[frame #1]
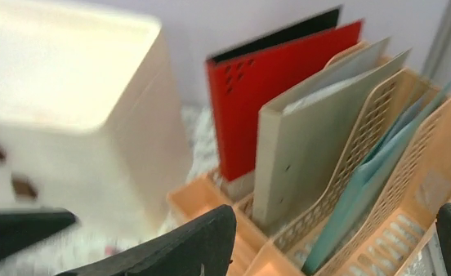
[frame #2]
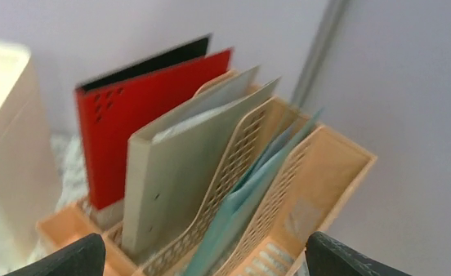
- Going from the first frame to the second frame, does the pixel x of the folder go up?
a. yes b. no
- b
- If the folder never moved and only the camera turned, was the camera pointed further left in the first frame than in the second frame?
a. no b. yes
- b
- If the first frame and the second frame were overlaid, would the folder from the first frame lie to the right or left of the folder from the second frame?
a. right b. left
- a
